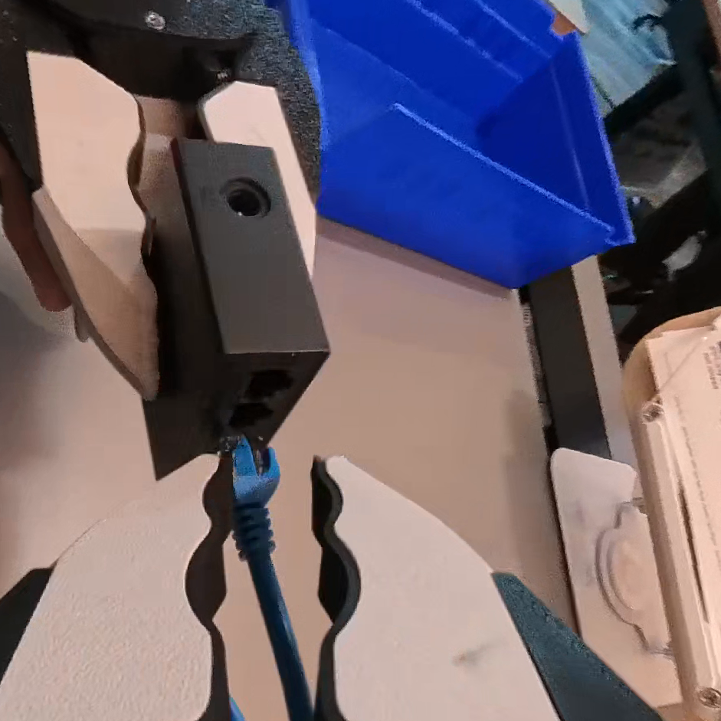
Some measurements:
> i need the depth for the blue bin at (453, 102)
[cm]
About 67.6cm
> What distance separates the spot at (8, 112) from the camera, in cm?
About 15.7cm
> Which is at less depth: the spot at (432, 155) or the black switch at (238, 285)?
The black switch at (238, 285)
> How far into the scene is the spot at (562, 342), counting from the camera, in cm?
About 66.6cm
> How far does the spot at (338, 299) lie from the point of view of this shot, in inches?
About 17.9in
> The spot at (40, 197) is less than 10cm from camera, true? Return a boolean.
False
